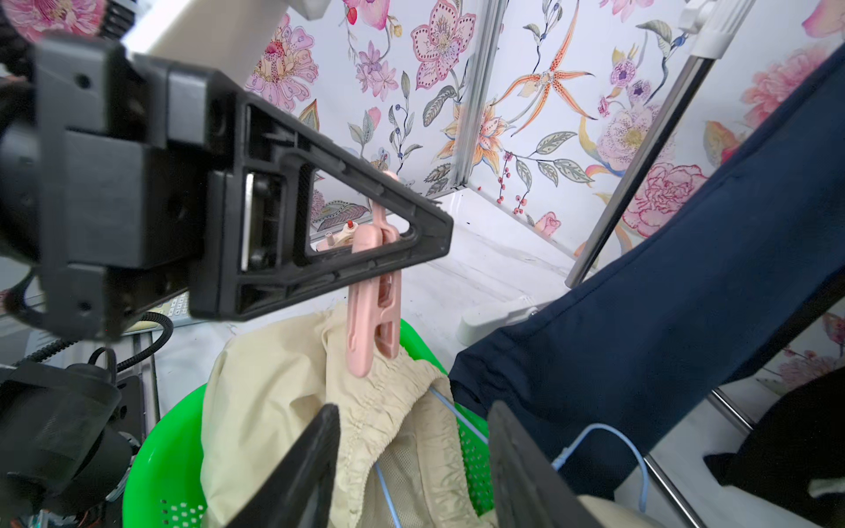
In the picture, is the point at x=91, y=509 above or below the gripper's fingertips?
In the picture, the point at x=91, y=509 is below the gripper's fingertips.
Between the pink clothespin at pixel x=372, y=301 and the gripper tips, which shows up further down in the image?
The gripper tips are further down in the image.
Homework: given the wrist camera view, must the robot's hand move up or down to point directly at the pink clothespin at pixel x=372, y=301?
I'd say up.
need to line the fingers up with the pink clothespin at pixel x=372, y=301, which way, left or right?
For the pink clothespin at pixel x=372, y=301, it's left.
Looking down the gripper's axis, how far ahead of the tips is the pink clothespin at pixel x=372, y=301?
Approximately 3.4cm.
